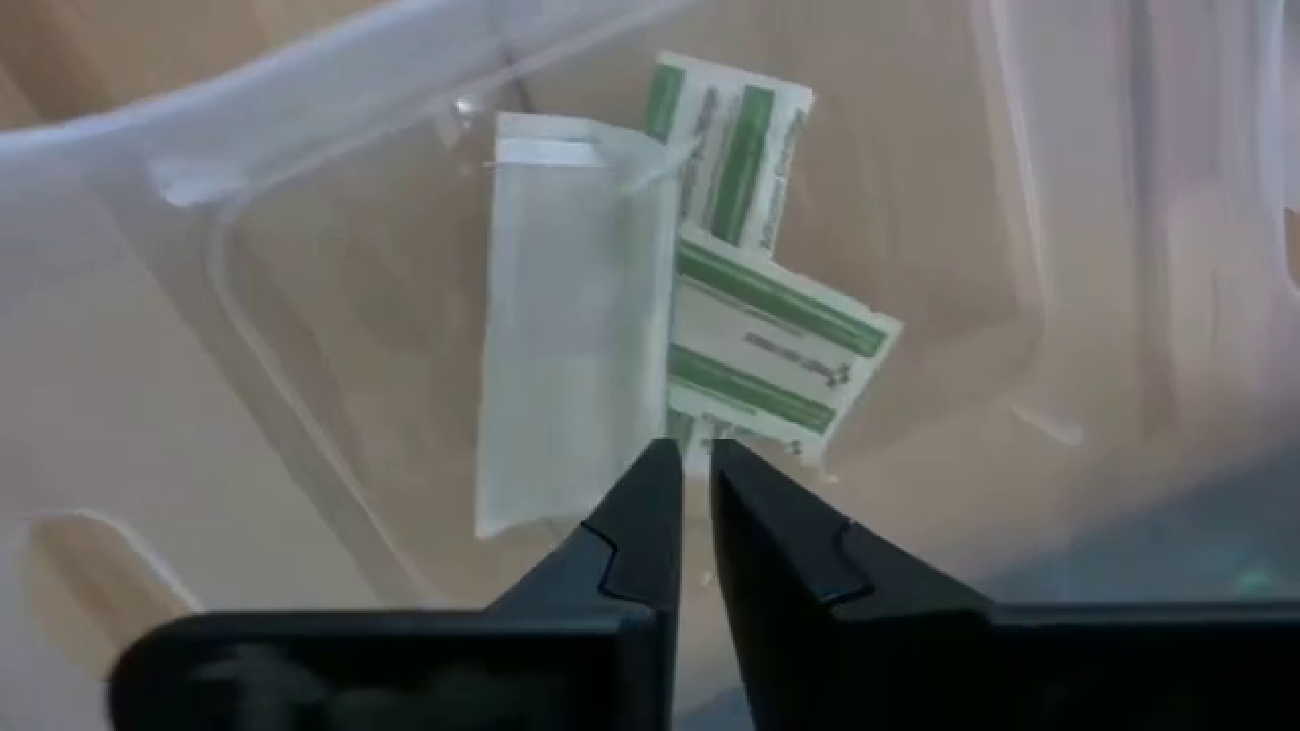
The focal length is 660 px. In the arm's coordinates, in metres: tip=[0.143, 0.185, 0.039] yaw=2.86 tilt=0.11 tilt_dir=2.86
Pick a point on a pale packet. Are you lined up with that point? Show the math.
Pale packet: at (573, 315)
Spot straight below the gripper: (674, 381)
Gap right in the image ≈ -0.022 m
Gap up in the image ≈ 0.018 m
Image right, in the arm's axes = (cos(yaw), sin(yaw)) = (cos(2.86), sin(2.86)) = (-0.961, 0.278)
Image up, in the arm's axes = (-sin(yaw), cos(yaw)) = (-0.278, -0.961)
Move = gap right × image right + gap up × image up = -0.022 × (-0.961, 0.278) + 0.018 × (-0.278, -0.961) = (0.016, -0.023) m
New position = tip + move = (0.143, 0.185) + (0.016, -0.023) = (0.159, 0.162) m
Length of the move = √(0.016² + (-0.023)²) = 0.028 m
Lined up (within 0.02 m)? 0.028 ≥ 0.02, so no
